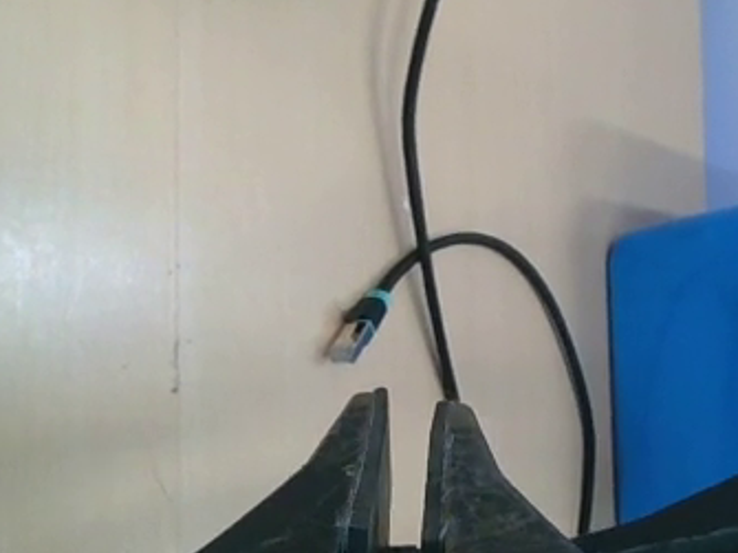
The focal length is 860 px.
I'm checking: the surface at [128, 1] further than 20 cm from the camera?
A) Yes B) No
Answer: A
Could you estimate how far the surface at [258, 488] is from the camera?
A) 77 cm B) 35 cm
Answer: B
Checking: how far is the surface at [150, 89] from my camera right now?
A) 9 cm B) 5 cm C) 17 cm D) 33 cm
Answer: D
